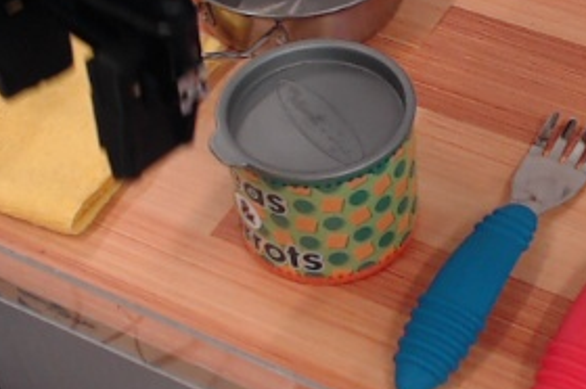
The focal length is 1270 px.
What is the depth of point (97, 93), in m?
0.345
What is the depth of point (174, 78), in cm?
33.4
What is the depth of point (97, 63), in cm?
33.5
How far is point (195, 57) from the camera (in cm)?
33.7
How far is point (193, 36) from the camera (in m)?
0.346
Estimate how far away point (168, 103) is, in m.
0.364
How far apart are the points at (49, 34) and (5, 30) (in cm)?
1.7
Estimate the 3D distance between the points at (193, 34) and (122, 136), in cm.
3.5
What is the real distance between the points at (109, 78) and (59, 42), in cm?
7.7
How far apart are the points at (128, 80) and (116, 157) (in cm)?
3.7
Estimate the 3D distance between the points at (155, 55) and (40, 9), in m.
0.049
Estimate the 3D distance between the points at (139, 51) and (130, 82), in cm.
0.9
